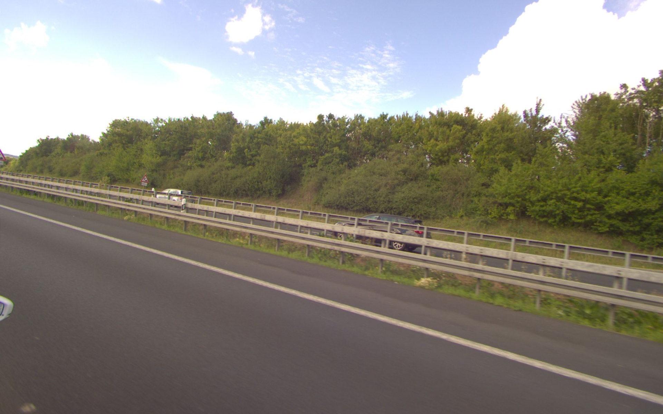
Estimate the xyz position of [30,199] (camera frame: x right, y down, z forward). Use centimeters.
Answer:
(-1811, -95, 2042)

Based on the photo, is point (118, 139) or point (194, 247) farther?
point (118, 139)

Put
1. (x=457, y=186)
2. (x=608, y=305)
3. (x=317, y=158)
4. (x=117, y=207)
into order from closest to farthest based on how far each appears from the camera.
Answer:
(x=608, y=305) → (x=117, y=207) → (x=457, y=186) → (x=317, y=158)

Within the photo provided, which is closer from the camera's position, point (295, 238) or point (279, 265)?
point (279, 265)

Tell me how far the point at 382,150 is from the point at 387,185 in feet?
24.2

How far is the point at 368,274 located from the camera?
9.40 metres

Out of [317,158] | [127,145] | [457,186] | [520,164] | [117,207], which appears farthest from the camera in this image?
[127,145]

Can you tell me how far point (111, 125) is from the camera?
2788 inches

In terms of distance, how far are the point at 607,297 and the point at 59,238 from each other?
12735 millimetres

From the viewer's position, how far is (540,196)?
25613mm

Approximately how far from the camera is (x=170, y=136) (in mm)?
55805

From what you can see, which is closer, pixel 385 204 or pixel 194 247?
pixel 194 247

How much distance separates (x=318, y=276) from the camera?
8.03m

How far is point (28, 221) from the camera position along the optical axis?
36.1 feet

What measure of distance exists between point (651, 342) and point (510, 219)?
78.2 feet

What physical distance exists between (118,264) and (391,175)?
2939 centimetres

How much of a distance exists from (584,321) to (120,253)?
10.2 metres

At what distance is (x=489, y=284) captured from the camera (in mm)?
9174

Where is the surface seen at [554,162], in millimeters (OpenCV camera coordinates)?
(16343, -3830, 25192)

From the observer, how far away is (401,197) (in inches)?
1233

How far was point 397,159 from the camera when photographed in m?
35.2

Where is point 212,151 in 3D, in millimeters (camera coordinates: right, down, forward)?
(-17786, -9151, 50182)

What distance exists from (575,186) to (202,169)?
42.1m
